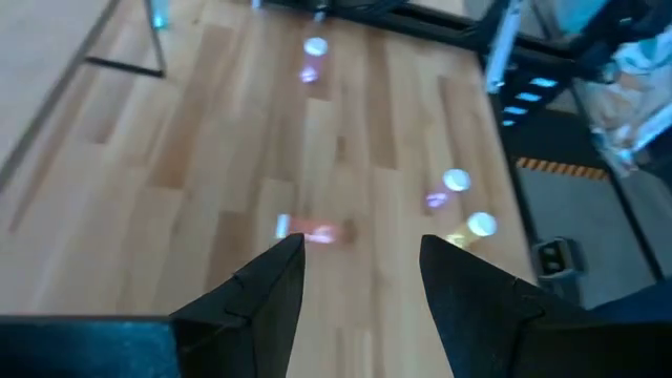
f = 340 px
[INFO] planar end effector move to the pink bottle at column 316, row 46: 41 mm left and 83 mm up.
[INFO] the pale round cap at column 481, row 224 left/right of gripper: Right.
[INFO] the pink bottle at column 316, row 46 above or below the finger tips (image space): Above.
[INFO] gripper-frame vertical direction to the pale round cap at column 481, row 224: Down.
